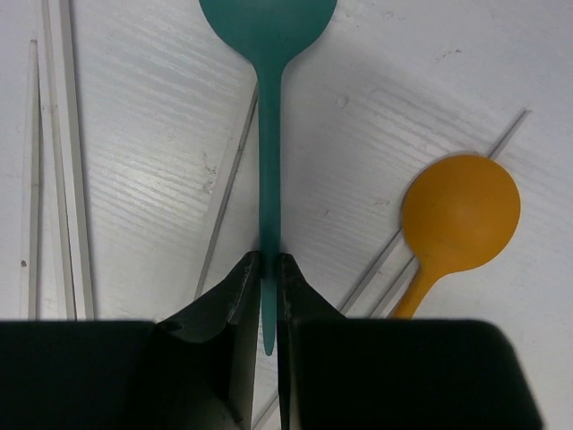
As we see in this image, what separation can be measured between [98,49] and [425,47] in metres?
0.107

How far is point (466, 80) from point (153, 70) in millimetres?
106

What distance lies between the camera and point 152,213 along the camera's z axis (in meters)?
0.140

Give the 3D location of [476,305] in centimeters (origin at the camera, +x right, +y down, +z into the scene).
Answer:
(9.2, 4.0, 16.4)

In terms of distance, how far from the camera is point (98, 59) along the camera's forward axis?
11.4 centimetres

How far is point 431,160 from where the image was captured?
13.1 cm

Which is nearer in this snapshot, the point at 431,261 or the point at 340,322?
the point at 340,322

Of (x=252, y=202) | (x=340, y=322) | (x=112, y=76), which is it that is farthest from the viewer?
(x=252, y=202)

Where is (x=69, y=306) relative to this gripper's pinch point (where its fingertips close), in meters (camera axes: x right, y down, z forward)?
(-0.093, 0.023, 0.010)

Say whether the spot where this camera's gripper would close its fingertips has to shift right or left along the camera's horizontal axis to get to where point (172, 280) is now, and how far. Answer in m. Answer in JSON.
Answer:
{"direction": "left", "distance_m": 0.043}

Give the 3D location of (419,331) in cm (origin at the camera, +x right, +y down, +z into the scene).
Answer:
(1.3, 1.1, 3.3)

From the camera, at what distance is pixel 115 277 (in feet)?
0.503

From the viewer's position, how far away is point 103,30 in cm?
11.0

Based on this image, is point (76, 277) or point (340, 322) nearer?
point (340, 322)

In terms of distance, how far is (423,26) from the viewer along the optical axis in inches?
4.38

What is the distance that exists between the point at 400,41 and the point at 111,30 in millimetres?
93

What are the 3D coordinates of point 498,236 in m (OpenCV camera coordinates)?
(0.082, 0.006, 0.132)

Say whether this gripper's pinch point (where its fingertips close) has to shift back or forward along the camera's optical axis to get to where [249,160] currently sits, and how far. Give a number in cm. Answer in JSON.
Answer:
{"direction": "back", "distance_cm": 1.9}

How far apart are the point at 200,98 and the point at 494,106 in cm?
10.4

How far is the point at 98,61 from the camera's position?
0.114 meters

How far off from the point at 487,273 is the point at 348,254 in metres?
0.065

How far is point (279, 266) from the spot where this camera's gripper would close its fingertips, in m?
0.022

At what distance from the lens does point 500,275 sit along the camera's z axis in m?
0.156

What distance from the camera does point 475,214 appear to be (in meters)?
0.131

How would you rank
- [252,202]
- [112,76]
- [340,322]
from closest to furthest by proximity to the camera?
[340,322] < [112,76] < [252,202]

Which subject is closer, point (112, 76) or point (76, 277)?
point (112, 76)

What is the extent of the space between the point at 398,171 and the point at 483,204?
0.108 ft
